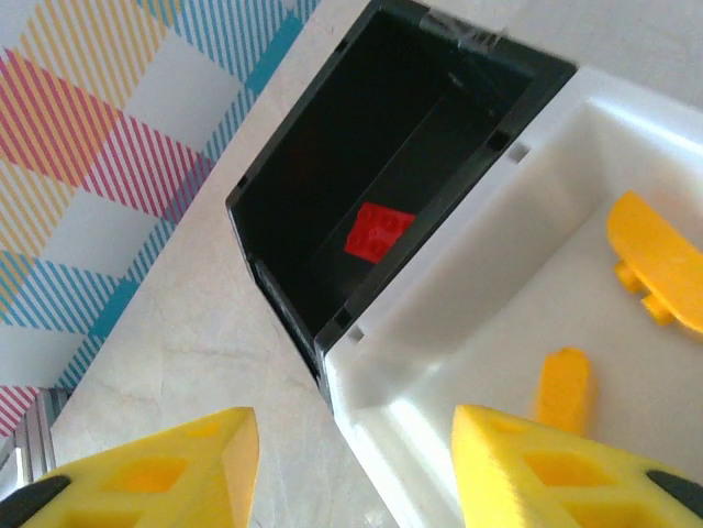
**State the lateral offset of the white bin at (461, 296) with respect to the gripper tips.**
Right 1.8in.

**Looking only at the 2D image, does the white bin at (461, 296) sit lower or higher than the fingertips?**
Higher.

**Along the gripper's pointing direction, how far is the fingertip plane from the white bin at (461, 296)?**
3.5in.

